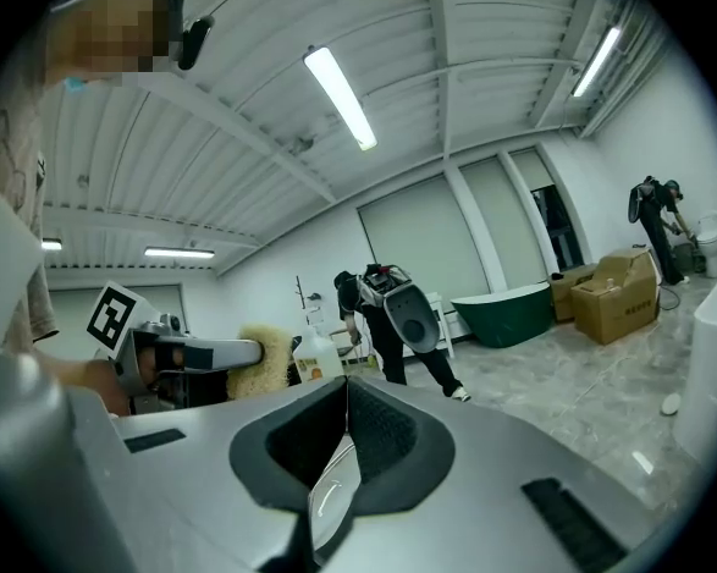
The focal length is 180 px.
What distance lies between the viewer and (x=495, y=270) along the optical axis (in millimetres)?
2336

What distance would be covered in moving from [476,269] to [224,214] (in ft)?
13.195

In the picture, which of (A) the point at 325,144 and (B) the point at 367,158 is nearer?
(A) the point at 325,144

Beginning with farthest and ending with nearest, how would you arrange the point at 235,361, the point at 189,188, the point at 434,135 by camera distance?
the point at 434,135
the point at 189,188
the point at 235,361

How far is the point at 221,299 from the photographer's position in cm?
419.1

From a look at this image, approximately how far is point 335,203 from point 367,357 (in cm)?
260.8

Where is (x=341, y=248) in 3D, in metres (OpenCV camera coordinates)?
(-0.293, -0.656, 3.144)

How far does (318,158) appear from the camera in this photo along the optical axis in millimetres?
2079

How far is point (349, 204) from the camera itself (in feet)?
10.153

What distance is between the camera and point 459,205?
101.44 inches

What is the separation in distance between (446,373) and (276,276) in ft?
11.272

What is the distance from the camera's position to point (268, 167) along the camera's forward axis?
194.0cm

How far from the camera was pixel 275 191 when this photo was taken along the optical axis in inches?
96.02

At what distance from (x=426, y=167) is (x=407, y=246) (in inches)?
53.36

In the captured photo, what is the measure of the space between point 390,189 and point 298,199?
5.071 feet

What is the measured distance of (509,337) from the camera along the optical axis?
5.787ft

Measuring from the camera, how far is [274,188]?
236.7 cm

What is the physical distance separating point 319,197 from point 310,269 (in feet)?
4.290

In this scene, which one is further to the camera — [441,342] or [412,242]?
[412,242]

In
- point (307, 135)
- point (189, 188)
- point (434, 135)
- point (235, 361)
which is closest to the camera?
point (235, 361)

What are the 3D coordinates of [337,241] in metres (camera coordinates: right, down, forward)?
(-0.360, -0.794, 3.168)

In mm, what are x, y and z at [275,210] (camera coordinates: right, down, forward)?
(-1440, -1331, 2919)

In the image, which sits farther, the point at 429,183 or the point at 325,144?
the point at 429,183
